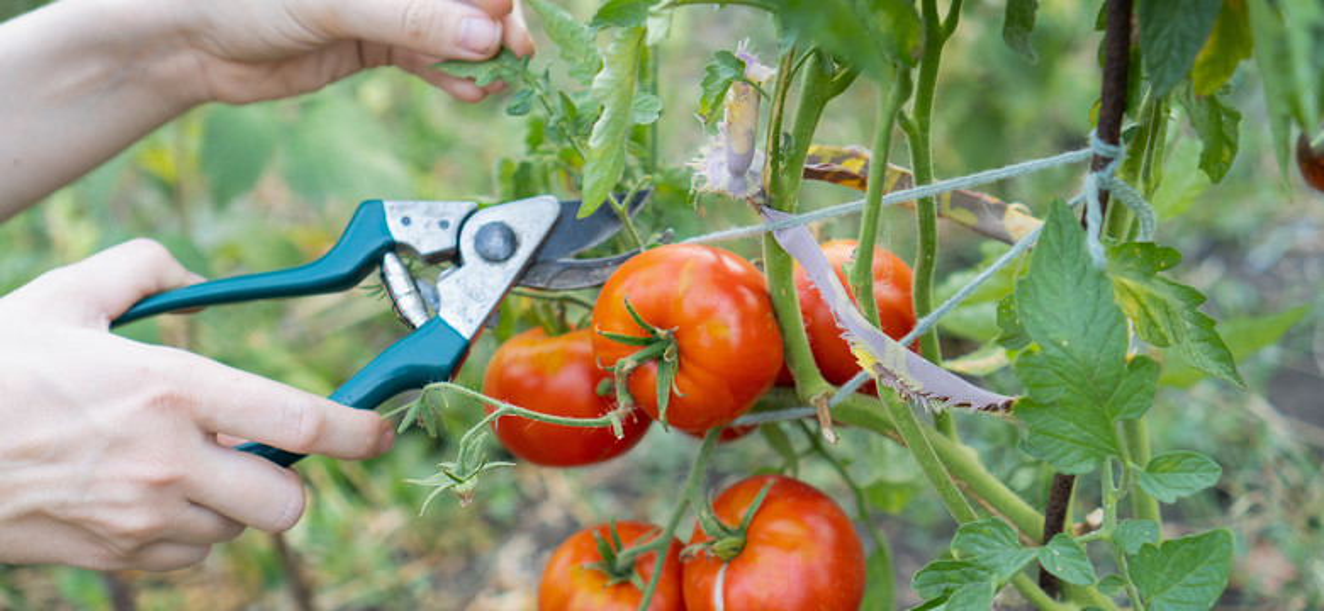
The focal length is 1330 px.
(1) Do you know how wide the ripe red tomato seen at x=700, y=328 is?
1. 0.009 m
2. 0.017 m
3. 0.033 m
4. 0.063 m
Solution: 4.
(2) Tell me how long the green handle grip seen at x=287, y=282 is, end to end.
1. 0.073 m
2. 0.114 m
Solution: 2.
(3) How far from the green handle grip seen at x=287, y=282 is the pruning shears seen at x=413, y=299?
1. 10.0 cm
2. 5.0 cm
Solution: 2.
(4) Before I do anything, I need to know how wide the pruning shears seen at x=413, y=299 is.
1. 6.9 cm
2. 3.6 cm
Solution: 1.
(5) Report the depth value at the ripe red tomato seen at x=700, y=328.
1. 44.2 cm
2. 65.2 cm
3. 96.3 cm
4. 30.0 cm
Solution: 1.
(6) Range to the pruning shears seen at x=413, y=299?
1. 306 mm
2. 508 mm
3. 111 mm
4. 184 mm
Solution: 2.
